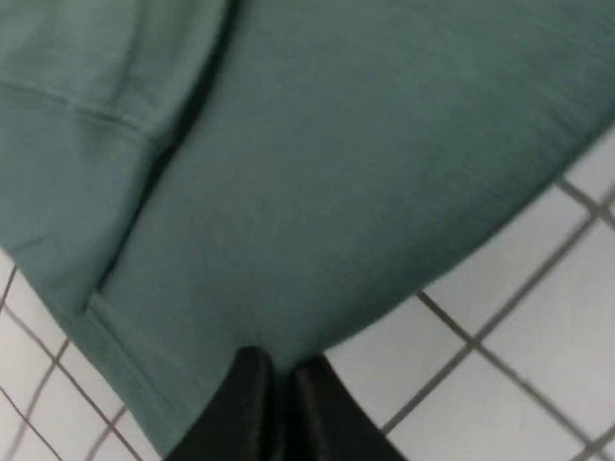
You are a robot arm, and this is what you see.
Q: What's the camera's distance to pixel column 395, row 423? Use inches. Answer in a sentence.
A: Pixel column 395, row 423 is at a depth of 7.9 inches.
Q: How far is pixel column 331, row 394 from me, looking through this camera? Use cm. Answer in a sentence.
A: The estimated depth of pixel column 331, row 394 from the camera is 9.5 centimetres.
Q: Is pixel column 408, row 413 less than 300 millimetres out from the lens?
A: Yep.
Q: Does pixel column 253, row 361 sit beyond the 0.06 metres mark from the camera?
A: Yep.
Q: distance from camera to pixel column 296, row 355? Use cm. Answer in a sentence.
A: The camera sees pixel column 296, row 355 at a depth of 11.1 centimetres.
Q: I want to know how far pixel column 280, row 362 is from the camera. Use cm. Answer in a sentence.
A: The estimated depth of pixel column 280, row 362 from the camera is 10.9 centimetres.
